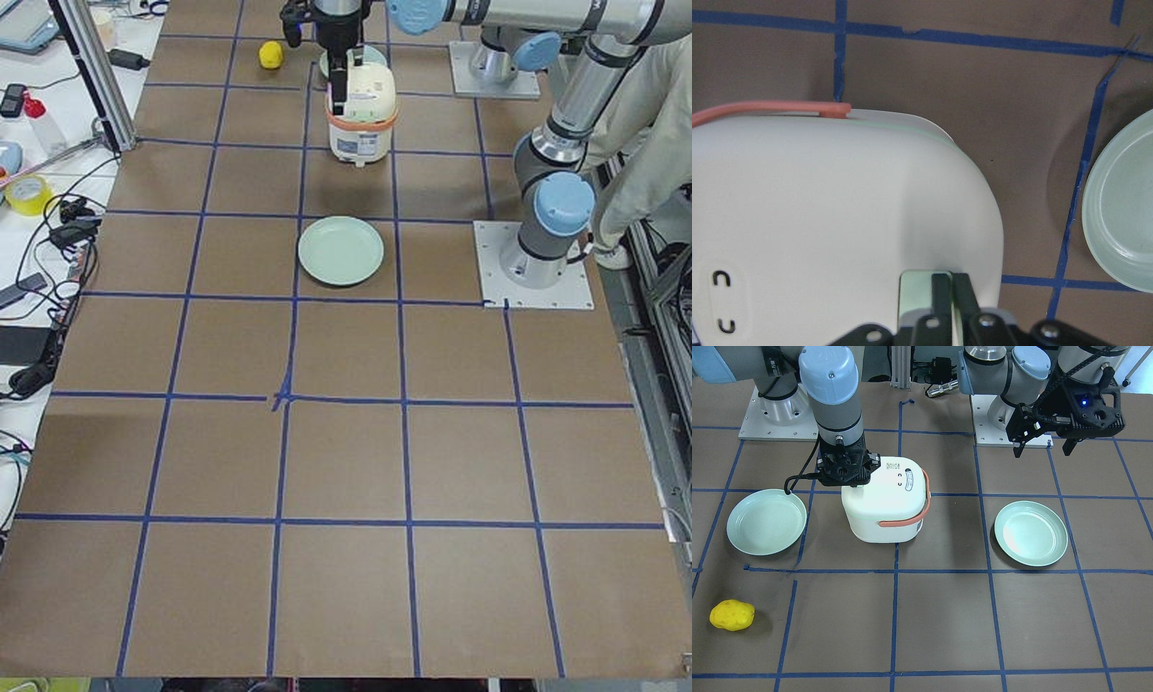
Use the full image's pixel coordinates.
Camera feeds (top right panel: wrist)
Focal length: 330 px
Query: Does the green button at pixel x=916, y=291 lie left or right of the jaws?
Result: left
